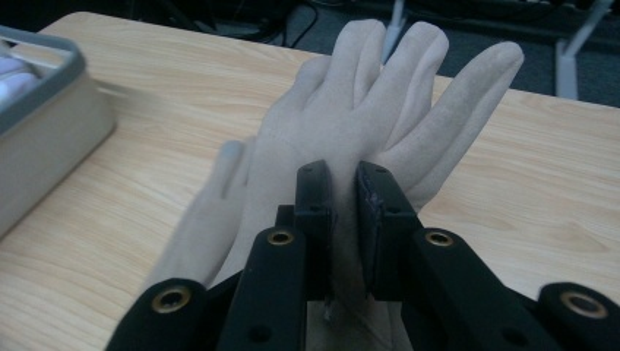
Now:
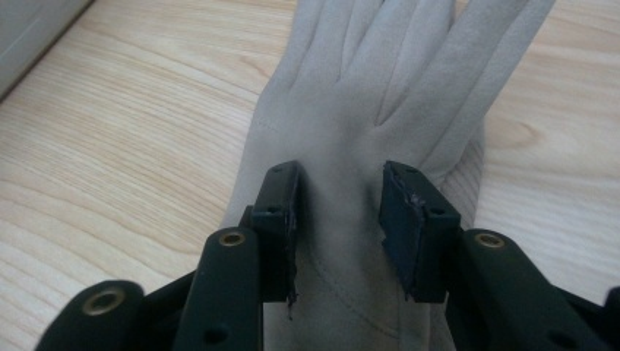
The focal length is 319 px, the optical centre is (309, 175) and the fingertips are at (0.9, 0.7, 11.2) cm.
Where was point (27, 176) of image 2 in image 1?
[48, 255]
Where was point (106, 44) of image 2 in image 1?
[104, 174]
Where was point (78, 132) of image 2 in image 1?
[82, 229]
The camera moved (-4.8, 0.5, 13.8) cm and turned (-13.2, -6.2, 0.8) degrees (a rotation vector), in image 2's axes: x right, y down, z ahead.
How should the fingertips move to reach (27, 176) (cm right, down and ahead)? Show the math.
In image 1: (48, 255)
Lens distortion: small
With the camera's turn undone = (48, 255) rotated by (13.2, 6.2, -0.8) degrees = (108, 180)
Parallax in x = 108 - 27 = 81 px
Pixels from centre = 108 - 309 = -201 px
Depth = (focal length × move right - pixels from centre × move ahead) / parallax = (319 × (-4.8) - (-201) × 13.8) / 81 = (-1531.2 - (-2773.8)) / 81 = 1242.6 / 81 = 15.3 cm
Right of the camera ≈ -13.7 cm
Down from the camera ≈ 0.1 cm
Offset = (right, down, depth) - fingertips = (-13.7, 0.1, 15.3) - (0.9, 0.7, 11.2) = (-14.6, -0.6, 4.1) cm
Between the fingers? no
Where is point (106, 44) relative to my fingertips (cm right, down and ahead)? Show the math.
In image 1: (104, 174)
Lens distortion: small
With the camera's turn undone = (104, 174) rotated by (13.2, 6.2, -0.8) degrees = (145, 104)
Parallax in y = 104 - 44 = 60 px
Pixels from centre = 104 - 175 = -71 px
Depth = (focal length × move down - pixels from centre × move ahead) / parallax = (319 × 0.5 - (-71) × 13.8) / 60 = (159.5 - (-979.8)) / 60 = 1139.3 / 60 = 19.0 cm
Right of the camera ≈ -12.3 cm
Down from the camera ≈ -7.9 cm
Offset = (right, down, depth) - fingertips = (-12.3, -7.9, 19.0) - (0.9, 0.7, 11.2) = (-13.2, -8.6, 7.8) cm
Between the fingers? no
